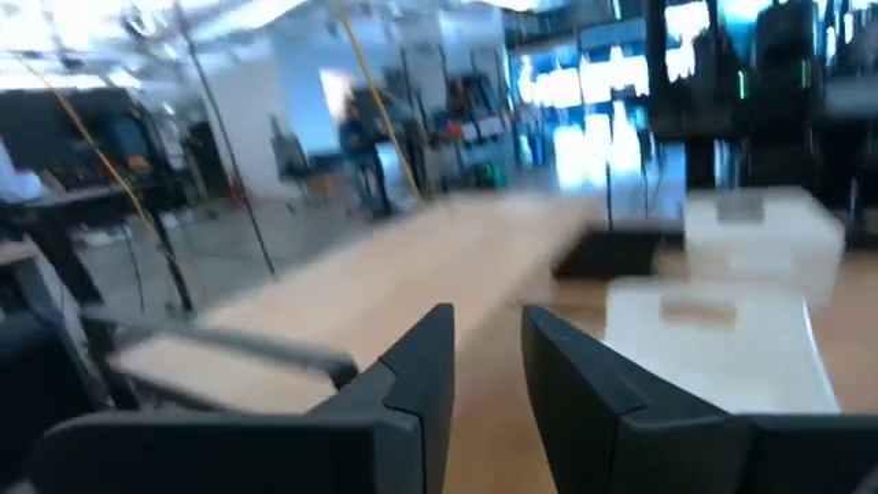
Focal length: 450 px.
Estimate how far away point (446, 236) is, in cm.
40.7
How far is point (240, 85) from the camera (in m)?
5.474
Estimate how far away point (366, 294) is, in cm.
29.8
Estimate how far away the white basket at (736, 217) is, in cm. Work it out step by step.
True size ≈ 19.1 cm
Edges: (684, 221), (841, 255)
Size in pixels = √((841 - 684)² + (255 - 221)²) = 161 px
Depth = focal length · true size / size in pixels = 450 · 19.1 / 161 = 53.4 cm
